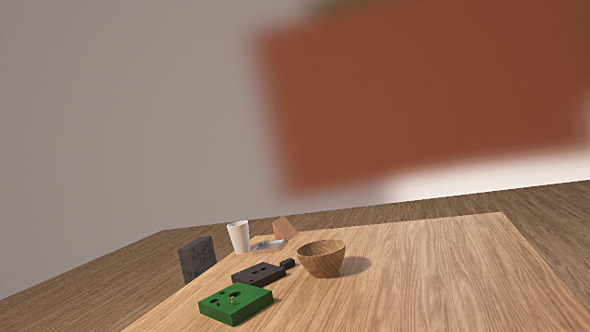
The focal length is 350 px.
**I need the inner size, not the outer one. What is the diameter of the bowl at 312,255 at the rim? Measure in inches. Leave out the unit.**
5.2

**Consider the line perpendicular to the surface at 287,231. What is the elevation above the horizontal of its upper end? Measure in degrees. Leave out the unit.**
33

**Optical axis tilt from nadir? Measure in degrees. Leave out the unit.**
86

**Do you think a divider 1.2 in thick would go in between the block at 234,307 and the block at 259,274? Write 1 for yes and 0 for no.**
0

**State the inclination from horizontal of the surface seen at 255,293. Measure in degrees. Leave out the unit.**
1

